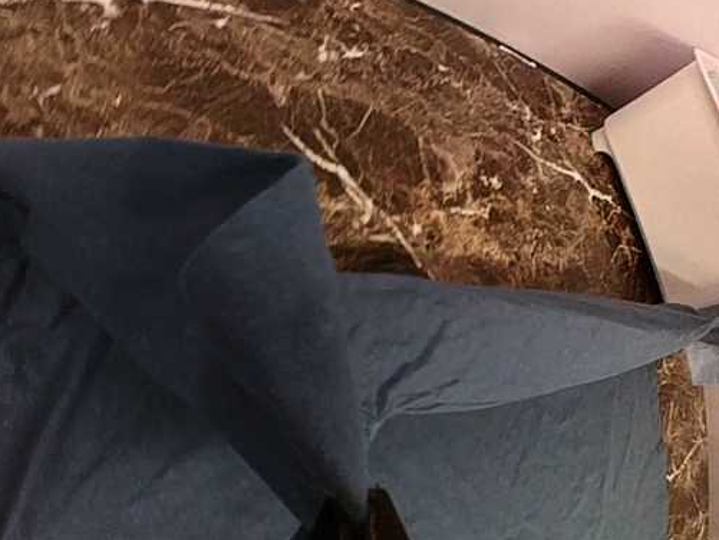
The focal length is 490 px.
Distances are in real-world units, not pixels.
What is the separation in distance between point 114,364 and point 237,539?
0.104 m

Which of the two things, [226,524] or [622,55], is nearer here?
[226,524]

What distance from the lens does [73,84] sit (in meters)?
0.226

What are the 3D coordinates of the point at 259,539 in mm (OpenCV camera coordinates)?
(-50, 136, 220)

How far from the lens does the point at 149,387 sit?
0.217 metres

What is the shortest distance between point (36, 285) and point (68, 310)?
0.020m

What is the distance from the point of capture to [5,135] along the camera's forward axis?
20.0 cm

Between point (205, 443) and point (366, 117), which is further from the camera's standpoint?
point (366, 117)

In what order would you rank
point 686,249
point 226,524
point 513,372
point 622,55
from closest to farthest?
point 226,524, point 513,372, point 686,249, point 622,55

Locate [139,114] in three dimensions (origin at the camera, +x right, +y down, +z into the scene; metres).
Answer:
(-0.122, -0.086, 0.246)

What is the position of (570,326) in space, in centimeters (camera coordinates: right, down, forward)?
(15.0, 4.1, 32.7)

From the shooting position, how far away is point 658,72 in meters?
0.555

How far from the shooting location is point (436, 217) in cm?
35.1

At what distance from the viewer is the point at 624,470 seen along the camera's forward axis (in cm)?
42.1

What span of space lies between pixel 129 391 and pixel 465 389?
0.200 m

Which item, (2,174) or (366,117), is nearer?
(2,174)

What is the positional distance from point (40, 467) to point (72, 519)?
2.8cm

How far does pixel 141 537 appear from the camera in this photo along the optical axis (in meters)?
0.196

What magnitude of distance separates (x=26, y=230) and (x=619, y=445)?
50.9 centimetres

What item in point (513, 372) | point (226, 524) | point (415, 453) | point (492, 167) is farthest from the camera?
point (492, 167)

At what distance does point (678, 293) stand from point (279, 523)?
0.493m

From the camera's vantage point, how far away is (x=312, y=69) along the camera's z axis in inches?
12.62

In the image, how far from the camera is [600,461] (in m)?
0.401
